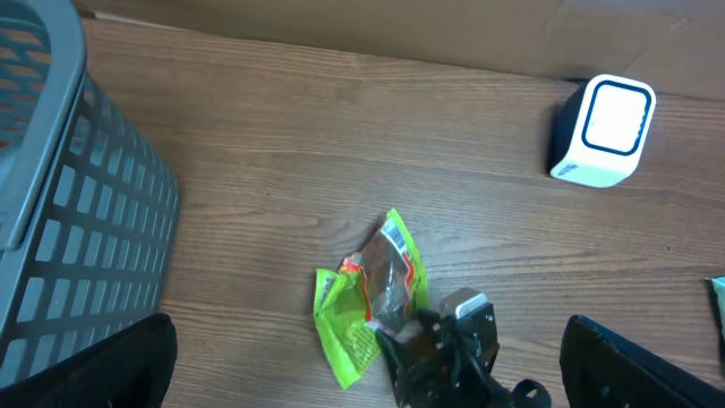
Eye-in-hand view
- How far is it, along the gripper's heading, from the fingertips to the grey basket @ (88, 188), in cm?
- 18.0 centimeters.
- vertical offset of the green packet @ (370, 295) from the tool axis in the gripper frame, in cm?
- 20.2 centimeters down.
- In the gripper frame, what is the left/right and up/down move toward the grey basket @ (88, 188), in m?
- 0.207 meters left; 0.037 meters down.
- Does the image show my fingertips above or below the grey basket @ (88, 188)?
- Below.
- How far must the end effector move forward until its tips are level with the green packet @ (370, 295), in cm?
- 25.8 centimeters.
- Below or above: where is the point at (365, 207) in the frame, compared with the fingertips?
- Above.
